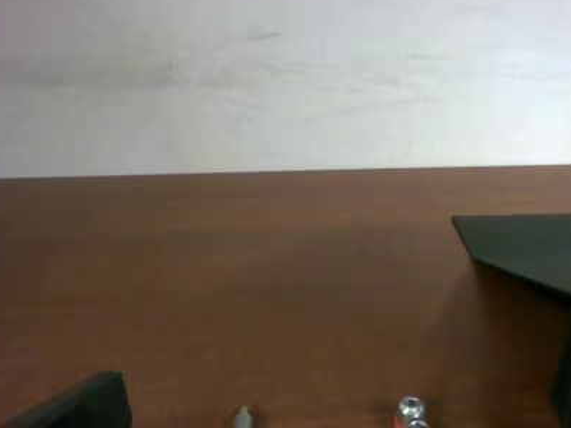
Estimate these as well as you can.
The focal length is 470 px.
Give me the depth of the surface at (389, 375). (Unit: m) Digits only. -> 0.322
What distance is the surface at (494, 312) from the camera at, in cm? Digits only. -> 37.0
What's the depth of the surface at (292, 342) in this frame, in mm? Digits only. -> 360
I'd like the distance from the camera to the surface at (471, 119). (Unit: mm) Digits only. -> 610
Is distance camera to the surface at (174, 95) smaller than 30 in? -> Yes.
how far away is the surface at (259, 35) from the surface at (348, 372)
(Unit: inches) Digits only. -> 16.7
